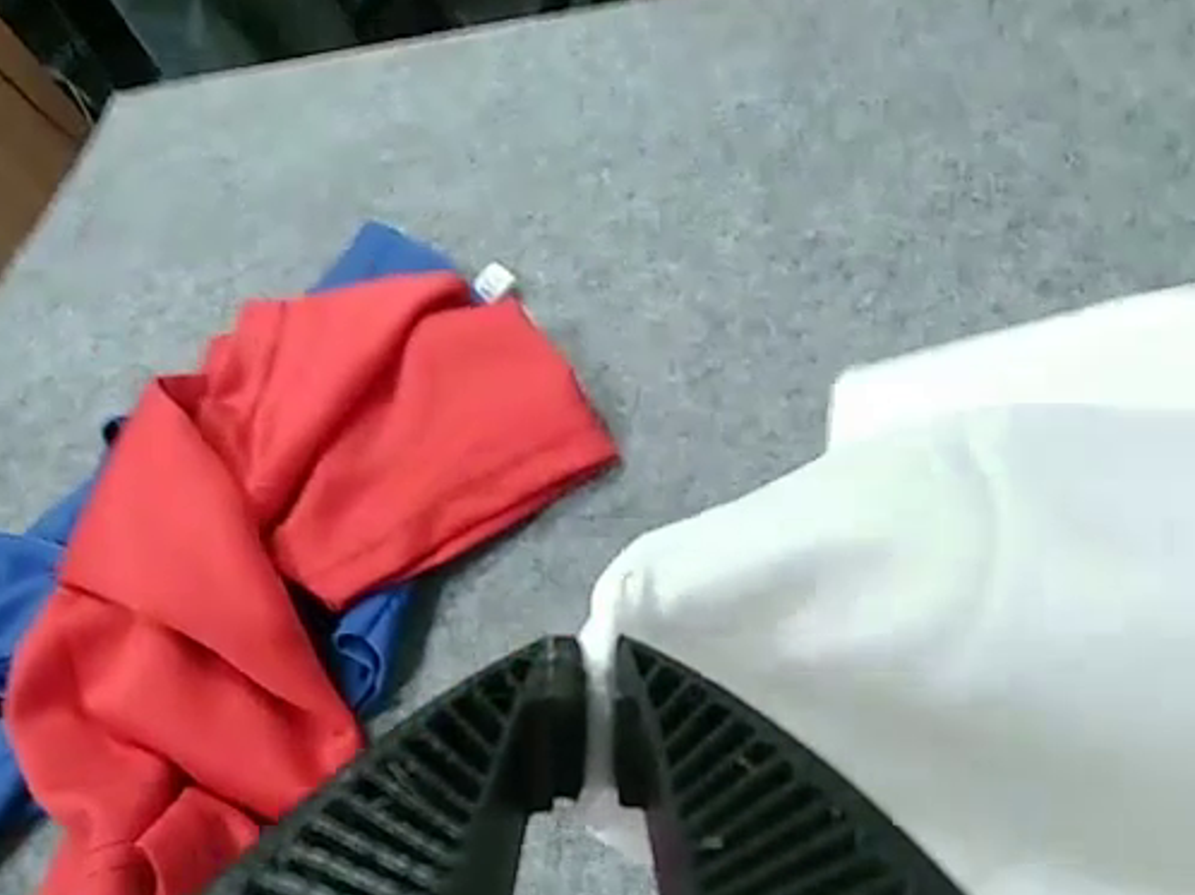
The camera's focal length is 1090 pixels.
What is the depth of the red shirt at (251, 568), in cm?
31.5
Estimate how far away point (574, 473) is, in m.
0.338
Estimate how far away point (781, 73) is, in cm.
42.0
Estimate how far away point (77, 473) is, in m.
0.417
